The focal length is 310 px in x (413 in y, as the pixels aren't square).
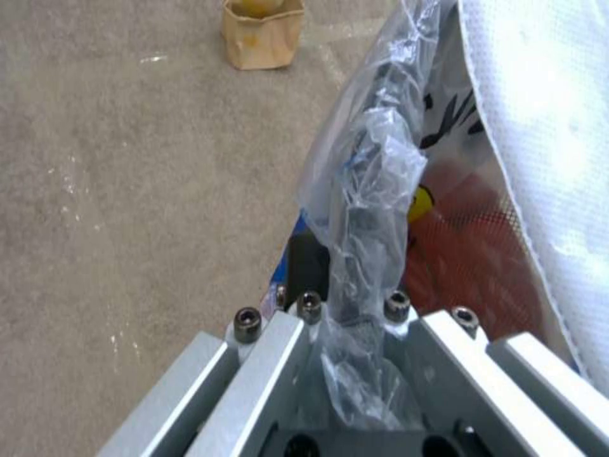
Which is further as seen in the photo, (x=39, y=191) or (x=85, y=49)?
(x=85, y=49)

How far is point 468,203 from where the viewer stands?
0.664ft

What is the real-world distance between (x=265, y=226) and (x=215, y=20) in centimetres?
36.0

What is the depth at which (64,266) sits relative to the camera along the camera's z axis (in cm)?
38.9

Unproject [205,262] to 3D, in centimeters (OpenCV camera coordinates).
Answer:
(-14.9, 3.7, 46.1)

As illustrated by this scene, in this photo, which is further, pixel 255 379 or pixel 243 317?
pixel 243 317

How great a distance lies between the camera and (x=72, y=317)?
374mm

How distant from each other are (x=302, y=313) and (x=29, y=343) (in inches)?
16.20

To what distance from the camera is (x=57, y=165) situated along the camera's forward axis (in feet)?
1.39

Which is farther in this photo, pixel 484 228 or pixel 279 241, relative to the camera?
pixel 279 241

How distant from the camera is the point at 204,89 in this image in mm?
567

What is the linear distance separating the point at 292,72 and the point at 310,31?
132 millimetres

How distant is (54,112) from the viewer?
44.8 cm

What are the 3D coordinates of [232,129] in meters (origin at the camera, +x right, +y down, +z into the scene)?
(-0.132, -0.135, 0.561)

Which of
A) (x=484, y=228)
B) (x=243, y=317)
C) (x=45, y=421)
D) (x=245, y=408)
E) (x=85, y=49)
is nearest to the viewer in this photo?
(x=245, y=408)

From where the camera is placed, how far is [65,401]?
1.134ft

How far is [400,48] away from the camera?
10.6 centimetres

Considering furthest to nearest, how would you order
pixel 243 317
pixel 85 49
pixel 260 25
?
pixel 260 25 > pixel 85 49 > pixel 243 317

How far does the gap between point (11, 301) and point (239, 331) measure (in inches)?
16.49

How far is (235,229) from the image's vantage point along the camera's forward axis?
0.50 metres

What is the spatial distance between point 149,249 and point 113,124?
0.550ft

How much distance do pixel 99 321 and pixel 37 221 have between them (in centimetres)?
12.8

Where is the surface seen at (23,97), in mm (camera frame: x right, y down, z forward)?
(-402, -140, 438)
